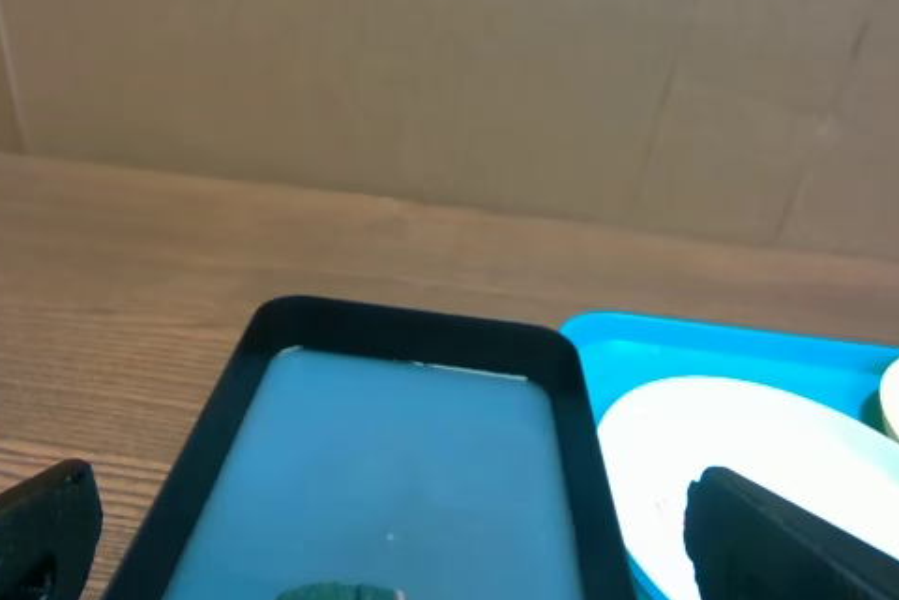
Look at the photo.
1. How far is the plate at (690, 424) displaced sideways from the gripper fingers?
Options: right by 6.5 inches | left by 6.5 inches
right by 6.5 inches
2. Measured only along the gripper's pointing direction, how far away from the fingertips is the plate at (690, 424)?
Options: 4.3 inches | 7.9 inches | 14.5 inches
7.9 inches
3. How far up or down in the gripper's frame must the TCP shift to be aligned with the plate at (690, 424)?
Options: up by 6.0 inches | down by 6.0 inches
down by 6.0 inches
